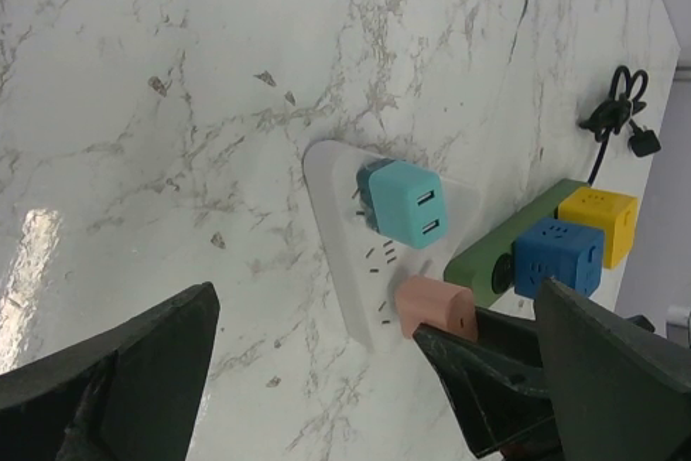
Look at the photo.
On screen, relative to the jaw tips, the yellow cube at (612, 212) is higher.
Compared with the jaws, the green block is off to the right.
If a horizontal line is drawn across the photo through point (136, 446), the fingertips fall above it.
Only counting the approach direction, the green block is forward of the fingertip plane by 20.0 cm.
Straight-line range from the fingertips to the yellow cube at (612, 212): 43.8 cm.
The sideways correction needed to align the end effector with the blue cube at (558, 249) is 15.3 cm to the right.
